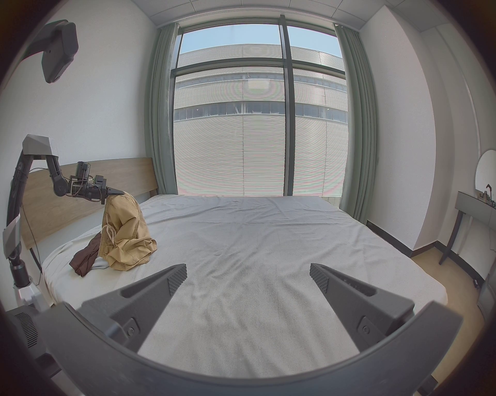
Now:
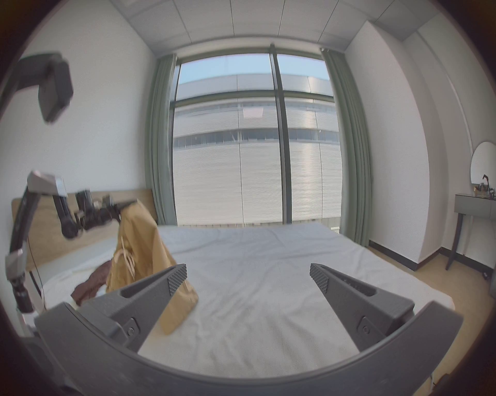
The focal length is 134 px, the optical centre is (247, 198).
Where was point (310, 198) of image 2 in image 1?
[312, 175]
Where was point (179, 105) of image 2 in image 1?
[181, 74]
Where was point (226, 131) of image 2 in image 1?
[230, 101]
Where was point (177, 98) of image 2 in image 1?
[179, 66]
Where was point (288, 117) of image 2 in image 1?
[296, 92]
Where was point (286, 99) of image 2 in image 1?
[295, 72]
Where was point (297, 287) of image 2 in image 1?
[294, 253]
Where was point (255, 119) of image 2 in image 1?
[261, 90]
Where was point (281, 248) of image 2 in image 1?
[280, 217]
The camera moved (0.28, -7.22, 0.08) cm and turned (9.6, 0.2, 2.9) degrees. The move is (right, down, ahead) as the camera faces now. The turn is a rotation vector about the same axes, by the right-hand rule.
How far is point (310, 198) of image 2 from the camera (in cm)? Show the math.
In image 1: (312, 175)
Lens distortion: small
Corrected for the turn = (312, 175) rotated by (-9.6, -0.2, -2.9) degrees = (310, 195)
Shift in y = 195 - 198 = -3 px, too small to triangulate
Estimated depth: about 148.8 cm
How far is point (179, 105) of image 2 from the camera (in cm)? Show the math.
In image 1: (181, 74)
Lens distortion: too large to triangulate
Estimated depth: about 150.4 cm
